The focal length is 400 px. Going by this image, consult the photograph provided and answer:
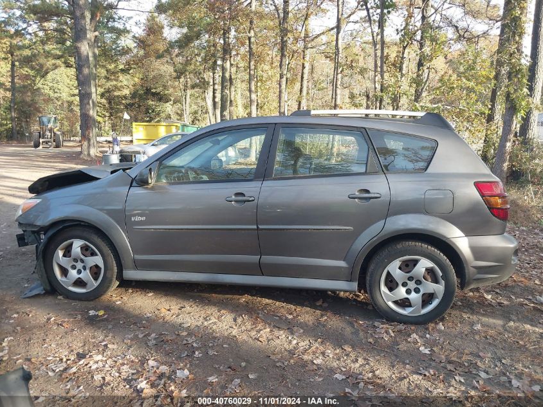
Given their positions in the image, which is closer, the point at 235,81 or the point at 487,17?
the point at 487,17

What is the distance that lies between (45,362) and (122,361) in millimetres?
580

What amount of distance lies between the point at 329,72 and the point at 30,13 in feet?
95.1

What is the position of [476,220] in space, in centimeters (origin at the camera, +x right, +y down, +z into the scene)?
(176, 14, 347)

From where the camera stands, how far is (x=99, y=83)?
1676 inches

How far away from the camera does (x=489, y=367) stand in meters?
3.07

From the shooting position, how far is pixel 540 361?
315cm

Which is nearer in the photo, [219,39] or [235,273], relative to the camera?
[235,273]

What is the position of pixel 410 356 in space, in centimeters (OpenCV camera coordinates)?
(110, 121, 319)

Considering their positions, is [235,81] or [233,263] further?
[235,81]

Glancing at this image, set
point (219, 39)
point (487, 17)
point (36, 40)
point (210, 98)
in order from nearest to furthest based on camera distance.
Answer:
point (487, 17)
point (219, 39)
point (36, 40)
point (210, 98)

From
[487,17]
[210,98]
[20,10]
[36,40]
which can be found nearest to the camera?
[487,17]

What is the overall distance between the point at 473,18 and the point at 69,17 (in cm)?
2094

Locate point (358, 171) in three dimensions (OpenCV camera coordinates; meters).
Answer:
(0.79, -0.29, 3.65)

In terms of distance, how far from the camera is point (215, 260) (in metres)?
3.84

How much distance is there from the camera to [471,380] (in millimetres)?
2892

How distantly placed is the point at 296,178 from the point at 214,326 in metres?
1.53

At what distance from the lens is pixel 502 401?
2.68 meters

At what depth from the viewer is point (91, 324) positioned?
364cm

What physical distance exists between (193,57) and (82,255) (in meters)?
30.4

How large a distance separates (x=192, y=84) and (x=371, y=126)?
3606 centimetres

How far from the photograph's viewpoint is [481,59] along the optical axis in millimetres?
9840

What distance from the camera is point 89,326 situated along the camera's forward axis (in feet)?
11.8
